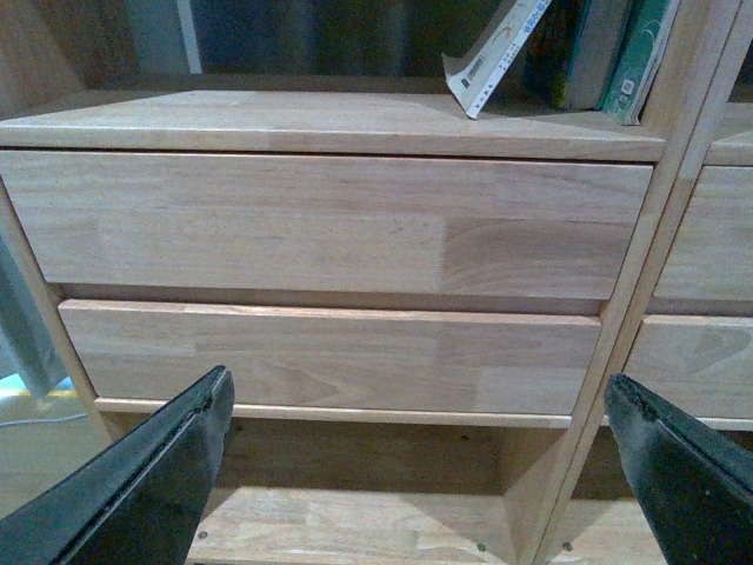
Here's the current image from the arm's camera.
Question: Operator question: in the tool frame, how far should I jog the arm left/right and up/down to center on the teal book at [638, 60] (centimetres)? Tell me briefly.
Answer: Go 21.3 cm to the right and 4.0 cm up.

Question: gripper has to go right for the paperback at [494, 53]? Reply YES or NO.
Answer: YES

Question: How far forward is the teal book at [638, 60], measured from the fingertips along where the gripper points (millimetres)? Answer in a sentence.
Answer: The fingertips would draw level with the teal book at [638, 60] after a forward move of 357 mm.

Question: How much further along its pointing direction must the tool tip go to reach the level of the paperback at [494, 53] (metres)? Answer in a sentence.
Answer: For the fingertips to be even with the paperback at [494, 53], the arm must advance 0.384 m.

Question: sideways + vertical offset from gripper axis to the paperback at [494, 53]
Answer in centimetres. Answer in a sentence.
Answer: It's 9.7 cm to the right and 4.3 cm up in the gripper's frame.

